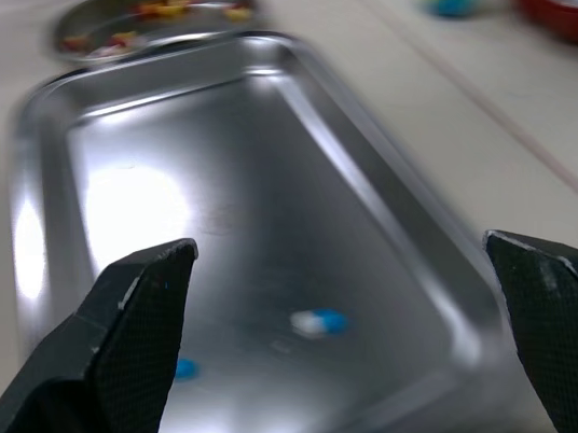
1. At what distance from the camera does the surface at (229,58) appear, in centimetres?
roughly 33.3cm
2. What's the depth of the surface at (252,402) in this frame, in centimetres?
roughly 18.4cm
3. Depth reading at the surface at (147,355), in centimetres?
roughly 7.2cm
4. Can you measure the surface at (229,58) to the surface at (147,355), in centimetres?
roughly 30.1cm
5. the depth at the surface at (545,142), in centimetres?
roughly 28.3cm
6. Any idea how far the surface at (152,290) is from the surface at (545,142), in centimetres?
roughly 29.7cm
